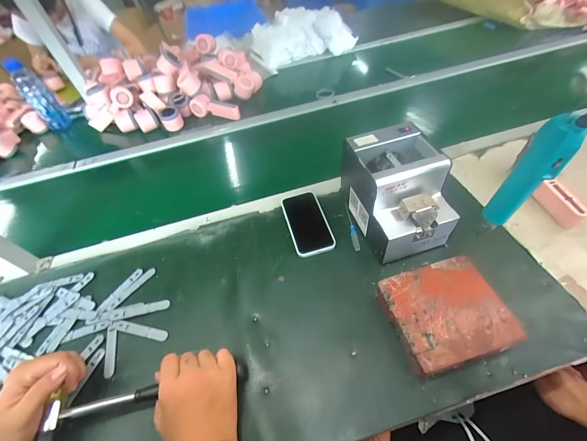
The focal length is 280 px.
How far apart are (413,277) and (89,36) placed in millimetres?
1601

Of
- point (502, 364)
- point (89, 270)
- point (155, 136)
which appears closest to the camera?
point (502, 364)

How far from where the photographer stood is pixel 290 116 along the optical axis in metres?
0.840

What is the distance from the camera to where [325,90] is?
2.969 ft

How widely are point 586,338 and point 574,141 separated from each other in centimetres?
27.7

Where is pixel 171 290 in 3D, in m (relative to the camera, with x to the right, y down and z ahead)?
(-0.216, 0.124, 0.490)

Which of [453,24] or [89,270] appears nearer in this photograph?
[89,270]

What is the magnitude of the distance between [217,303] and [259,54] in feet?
3.345

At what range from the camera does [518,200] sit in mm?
359

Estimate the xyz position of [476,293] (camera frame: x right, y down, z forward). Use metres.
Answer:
(0.261, 0.105, 0.395)

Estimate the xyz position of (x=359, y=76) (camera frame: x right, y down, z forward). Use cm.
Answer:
(27.6, -60.2, 116.0)

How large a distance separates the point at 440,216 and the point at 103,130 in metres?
0.999

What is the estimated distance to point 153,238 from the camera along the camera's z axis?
576 millimetres

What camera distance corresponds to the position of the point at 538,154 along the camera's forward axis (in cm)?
32.1

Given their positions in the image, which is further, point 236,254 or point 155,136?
point 155,136

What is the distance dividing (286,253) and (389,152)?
255 millimetres

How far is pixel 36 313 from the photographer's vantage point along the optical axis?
0.481m

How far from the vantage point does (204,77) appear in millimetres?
937

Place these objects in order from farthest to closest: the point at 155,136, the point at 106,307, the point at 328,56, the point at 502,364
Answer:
the point at 328,56 → the point at 155,136 → the point at 106,307 → the point at 502,364

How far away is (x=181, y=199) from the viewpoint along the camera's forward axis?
101.9 cm

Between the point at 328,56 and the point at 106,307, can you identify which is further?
the point at 328,56

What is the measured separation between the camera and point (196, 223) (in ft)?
1.922

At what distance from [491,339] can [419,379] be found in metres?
0.104
